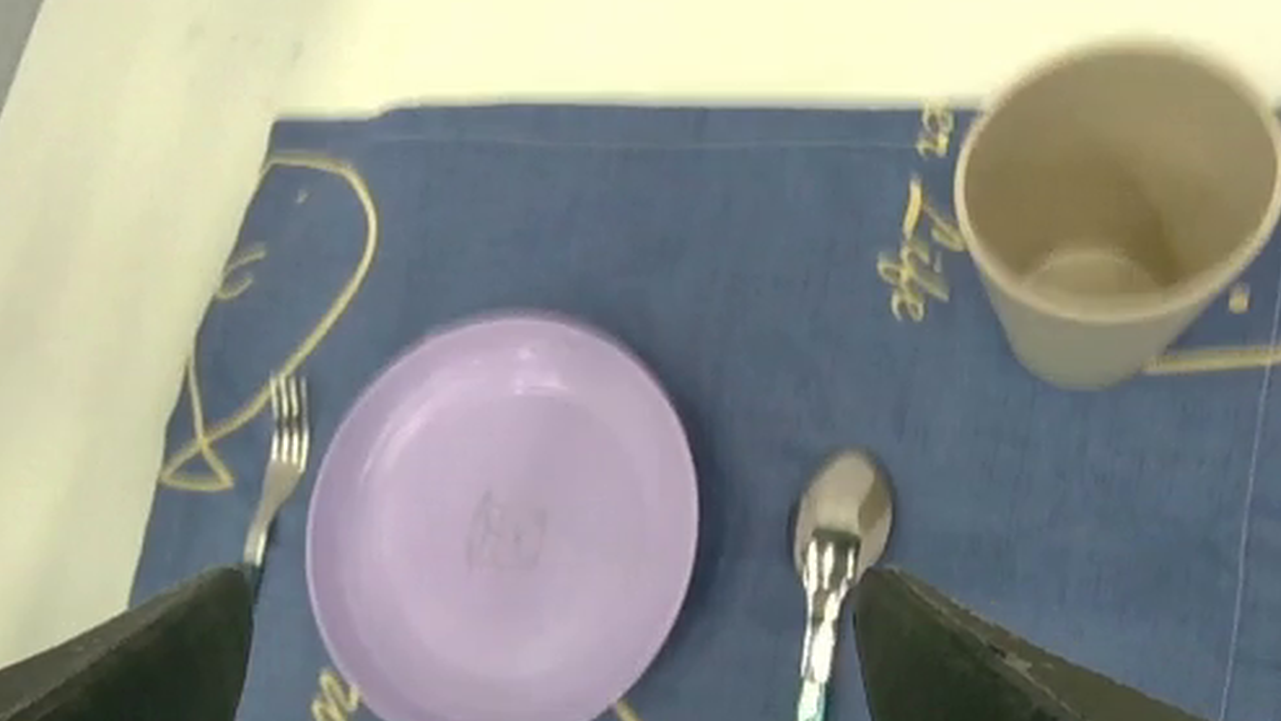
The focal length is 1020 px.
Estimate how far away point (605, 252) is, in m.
0.499
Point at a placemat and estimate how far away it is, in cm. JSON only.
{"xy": [774, 255], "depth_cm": 46.4}
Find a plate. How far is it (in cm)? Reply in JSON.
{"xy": [504, 496], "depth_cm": 49.0}
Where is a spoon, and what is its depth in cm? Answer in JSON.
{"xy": [844, 514], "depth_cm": 42.6}
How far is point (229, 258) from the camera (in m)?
0.598
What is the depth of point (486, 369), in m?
0.502
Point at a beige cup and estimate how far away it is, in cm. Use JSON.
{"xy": [1121, 180], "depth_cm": 36.3}
